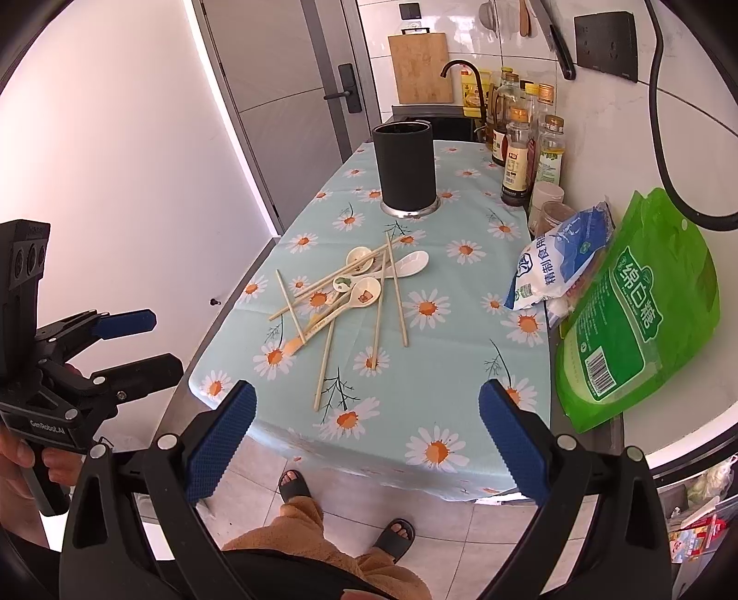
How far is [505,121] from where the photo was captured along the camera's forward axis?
525mm

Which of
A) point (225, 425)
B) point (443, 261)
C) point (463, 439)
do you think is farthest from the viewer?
point (443, 261)

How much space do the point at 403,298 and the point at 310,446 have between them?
0.738 feet

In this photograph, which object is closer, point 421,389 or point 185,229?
point 421,389

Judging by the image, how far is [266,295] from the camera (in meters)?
0.436

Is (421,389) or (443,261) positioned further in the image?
(443,261)

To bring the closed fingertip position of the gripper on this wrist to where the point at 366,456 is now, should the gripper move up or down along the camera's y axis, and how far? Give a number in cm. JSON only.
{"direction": "down", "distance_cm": 11.8}

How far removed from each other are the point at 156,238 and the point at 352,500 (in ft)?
5.053

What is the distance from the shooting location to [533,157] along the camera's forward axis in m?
0.400

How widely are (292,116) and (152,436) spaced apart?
1.978 meters

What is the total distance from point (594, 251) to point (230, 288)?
1.914 meters

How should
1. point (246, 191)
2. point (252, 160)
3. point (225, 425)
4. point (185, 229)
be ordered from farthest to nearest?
point (246, 191) → point (252, 160) → point (185, 229) → point (225, 425)

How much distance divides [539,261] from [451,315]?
0.466 ft

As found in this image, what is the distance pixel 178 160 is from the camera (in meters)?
1.138

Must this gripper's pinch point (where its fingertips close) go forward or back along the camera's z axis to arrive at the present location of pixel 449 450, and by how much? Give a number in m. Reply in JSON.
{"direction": "forward", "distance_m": 0.116}

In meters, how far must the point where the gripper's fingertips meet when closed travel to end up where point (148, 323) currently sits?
0.193

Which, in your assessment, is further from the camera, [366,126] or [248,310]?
[366,126]

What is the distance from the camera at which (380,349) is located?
1.107 feet

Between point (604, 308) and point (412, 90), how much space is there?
4.164ft

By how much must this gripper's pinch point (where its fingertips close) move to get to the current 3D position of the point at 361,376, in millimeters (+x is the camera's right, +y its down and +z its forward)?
(-6, 44, 189)

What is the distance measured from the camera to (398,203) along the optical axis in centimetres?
49.9

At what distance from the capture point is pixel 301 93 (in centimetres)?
116.2

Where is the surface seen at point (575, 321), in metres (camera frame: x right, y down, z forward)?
(0.246, 0.017, 0.266)

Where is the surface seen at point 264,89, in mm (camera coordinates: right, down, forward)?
(-563, -1207, 1154)

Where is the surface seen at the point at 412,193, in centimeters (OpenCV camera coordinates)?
(8.3, -20.3, 47.7)

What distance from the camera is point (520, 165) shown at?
417 millimetres

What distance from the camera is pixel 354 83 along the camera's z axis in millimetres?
1058
